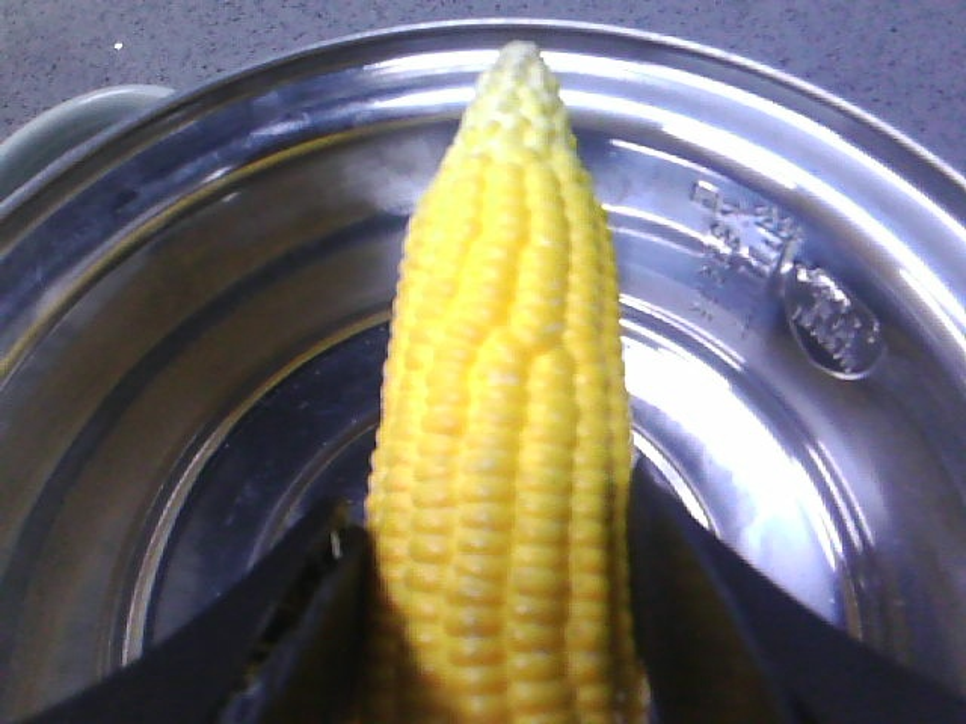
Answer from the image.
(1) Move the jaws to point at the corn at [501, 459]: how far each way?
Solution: Shift it 0.0 cm right and 1.9 cm up.
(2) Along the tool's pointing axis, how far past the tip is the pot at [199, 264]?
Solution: Close to 7.8 cm.
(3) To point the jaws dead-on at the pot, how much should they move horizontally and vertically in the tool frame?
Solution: Approximately 7.1 cm left and 2.5 cm up.
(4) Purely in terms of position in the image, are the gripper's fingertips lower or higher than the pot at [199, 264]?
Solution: In the image, the gripper's fingertips appear lower than the pot at [199, 264].
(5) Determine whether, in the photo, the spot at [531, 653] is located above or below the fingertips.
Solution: In the photo, the spot at [531, 653] is below the fingertips.
